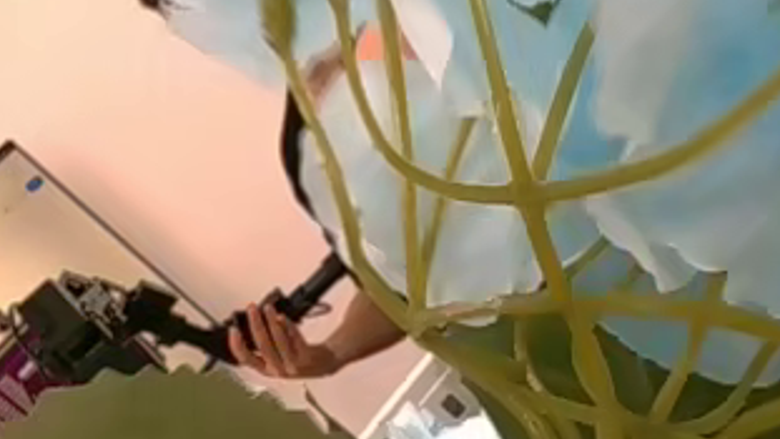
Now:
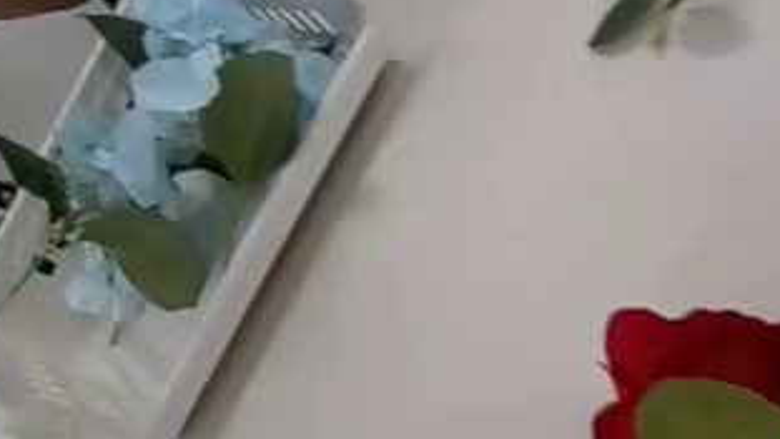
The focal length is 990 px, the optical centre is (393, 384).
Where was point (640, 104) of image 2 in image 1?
out of view
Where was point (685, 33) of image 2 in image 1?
out of view
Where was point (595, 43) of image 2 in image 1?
out of view
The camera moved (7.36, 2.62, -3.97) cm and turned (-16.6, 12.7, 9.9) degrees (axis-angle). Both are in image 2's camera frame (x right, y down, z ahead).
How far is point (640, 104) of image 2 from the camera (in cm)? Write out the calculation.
Match in image 1: out of view, so can't triangulate
Depth by eye ~ 47.8 cm
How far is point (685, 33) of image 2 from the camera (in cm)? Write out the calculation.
Match in image 1: out of view, so can't triangulate
Depth by eye ~ 47.5 cm
